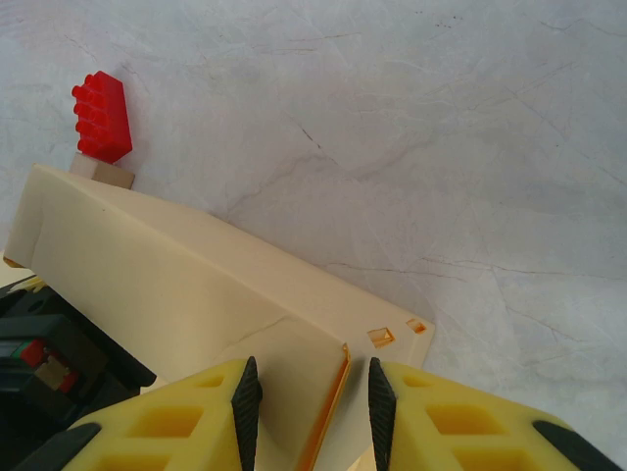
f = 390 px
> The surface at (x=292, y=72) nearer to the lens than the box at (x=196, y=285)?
No
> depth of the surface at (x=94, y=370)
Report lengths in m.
0.127 m
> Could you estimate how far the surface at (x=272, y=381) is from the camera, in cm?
9.8 cm
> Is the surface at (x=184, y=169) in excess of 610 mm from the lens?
No
